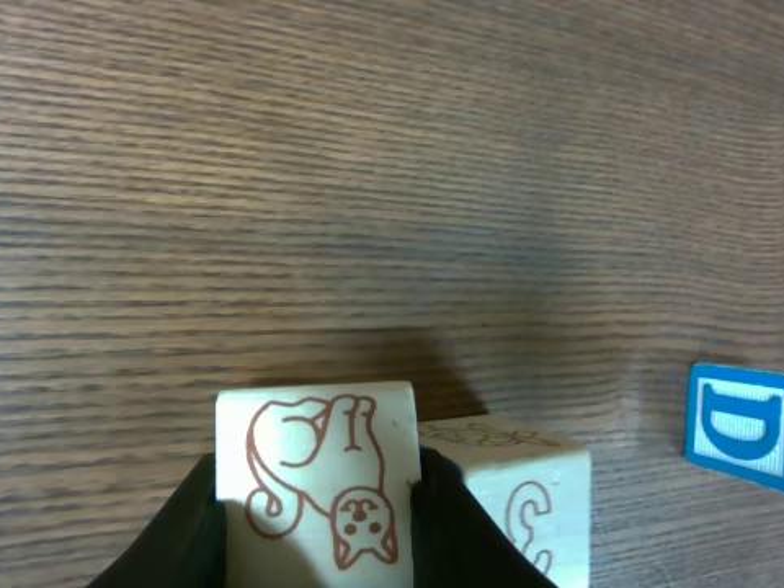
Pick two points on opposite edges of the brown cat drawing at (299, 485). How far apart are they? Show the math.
Real size ≈ 1.9 cm
Edge pixels: (253, 490), (383, 477)
Size in pixels = √((383 - 253)² + (490 - 477)²) = 131 px
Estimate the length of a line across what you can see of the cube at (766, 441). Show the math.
Real size ≈ 2.9 cm
Edge pixels: (762, 484), (775, 372)
Size in pixels = √((775 - 762)² + (484 - 372)²) = 113 px
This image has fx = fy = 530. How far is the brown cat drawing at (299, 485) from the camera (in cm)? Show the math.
Distance = focal length · real size / size in pixels = 530 · 1.9 / 131 = 7.7 cm
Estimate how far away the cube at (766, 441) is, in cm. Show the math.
Distance = focal length · real size / size in pixels = 530 · 2.9 / 113 = 13.6 cm
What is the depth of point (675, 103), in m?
0.15
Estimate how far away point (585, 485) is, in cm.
10.2
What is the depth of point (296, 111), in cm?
11.3
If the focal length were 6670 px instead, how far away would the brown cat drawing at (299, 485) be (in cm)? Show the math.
Distance = focal length · real size / size in pixels = 6670 · 1.9 / 131 = 96.7 cm
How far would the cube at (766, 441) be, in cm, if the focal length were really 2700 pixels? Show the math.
Distance = focal length · real size / size in pixels = 2700 · 2.9 / 113 = 69.3 cm
